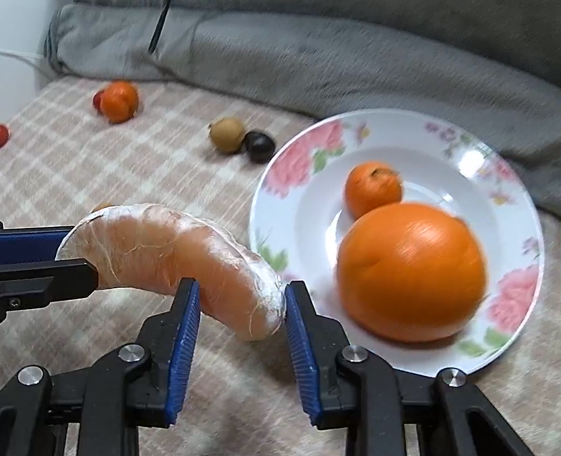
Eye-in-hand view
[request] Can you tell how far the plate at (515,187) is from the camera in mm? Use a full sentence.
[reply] Looking through the camera, the plate at (515,187) is about 183 millimeters away.
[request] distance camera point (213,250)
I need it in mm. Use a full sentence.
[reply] From where the picture was taken, point (213,250) is about 120 millimeters away.
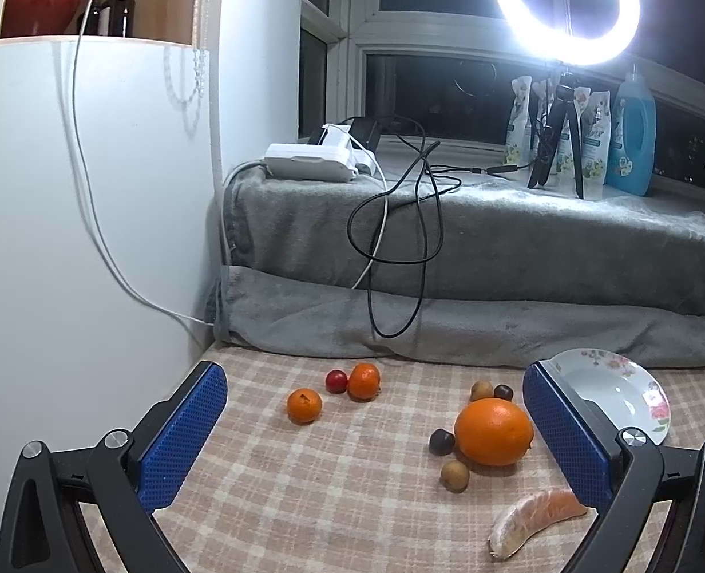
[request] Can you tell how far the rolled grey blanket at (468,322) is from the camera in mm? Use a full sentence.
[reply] Looking through the camera, the rolled grey blanket at (468,322) is about 406 millimeters away.
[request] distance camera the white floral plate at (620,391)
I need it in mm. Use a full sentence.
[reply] From where the picture was taken, the white floral plate at (620,391) is about 326 millimeters away.
